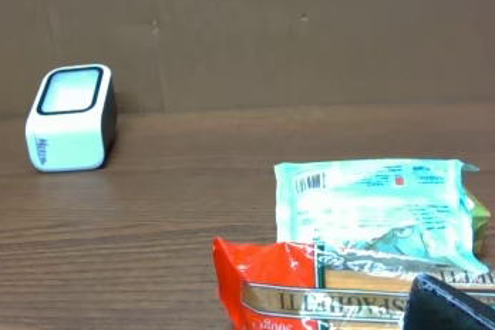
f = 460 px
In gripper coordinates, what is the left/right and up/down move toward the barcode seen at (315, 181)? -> right 94 millimeters; down 97 millimeters
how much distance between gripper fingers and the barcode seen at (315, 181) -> 250 millimeters
